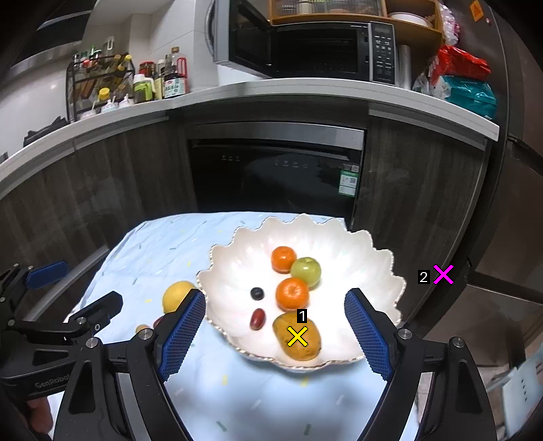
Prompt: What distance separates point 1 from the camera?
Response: The camera is 21.3 centimetres from point 1.

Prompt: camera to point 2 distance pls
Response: Its depth is about 48.5 centimetres.

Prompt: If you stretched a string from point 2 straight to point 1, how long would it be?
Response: It's about 56.8 centimetres.

